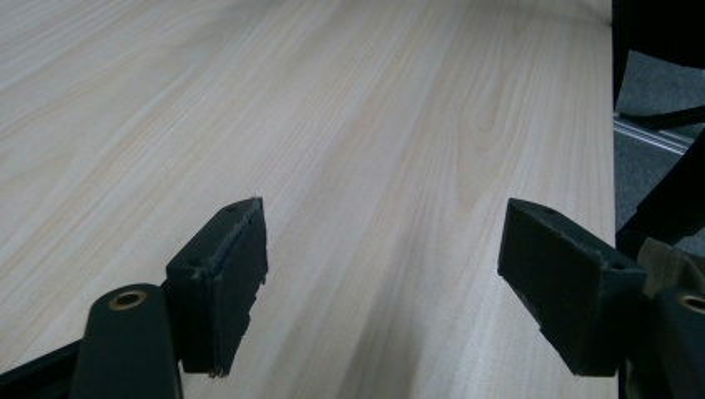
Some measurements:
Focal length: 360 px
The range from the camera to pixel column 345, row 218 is 15.7 centimetres.
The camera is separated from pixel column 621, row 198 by 105.7 centimetres.
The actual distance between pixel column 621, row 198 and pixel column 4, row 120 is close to 130.5 centimetres.
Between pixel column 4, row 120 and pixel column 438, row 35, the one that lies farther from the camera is pixel column 438, row 35.
